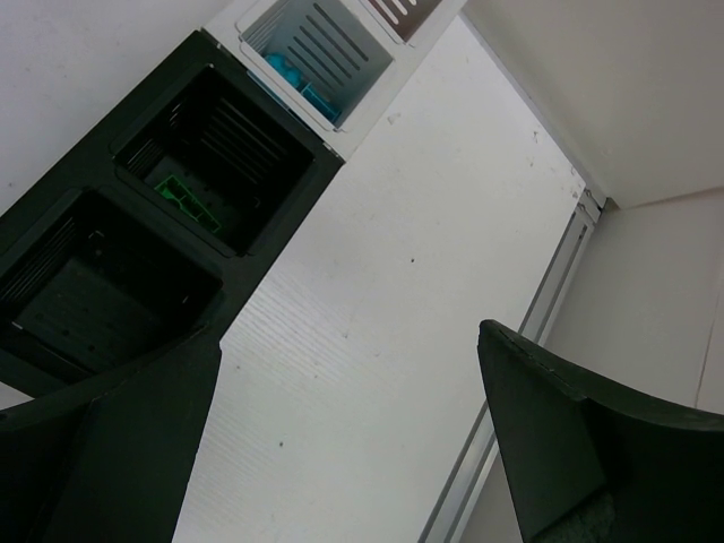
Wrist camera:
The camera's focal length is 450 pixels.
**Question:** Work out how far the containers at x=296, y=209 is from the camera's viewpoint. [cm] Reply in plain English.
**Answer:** Somewhere near 25.2 centimeters.

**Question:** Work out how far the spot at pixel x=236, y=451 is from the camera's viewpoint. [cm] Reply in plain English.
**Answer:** Somewhere near 34.6 centimeters.

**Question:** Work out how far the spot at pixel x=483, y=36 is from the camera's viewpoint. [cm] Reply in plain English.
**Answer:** Somewhere near 55.9 centimeters.

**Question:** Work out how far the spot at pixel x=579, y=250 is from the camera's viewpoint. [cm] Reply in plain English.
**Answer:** Somewhere near 61.7 centimeters.

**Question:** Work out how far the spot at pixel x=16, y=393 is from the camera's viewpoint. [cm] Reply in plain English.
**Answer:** Somewhere near 28.3 centimeters.

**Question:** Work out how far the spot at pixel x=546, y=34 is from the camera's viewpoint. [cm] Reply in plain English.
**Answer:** Somewhere near 52.8 centimeters.

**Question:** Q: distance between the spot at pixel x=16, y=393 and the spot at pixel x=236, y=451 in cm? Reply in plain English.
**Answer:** roughly 15.2 centimeters

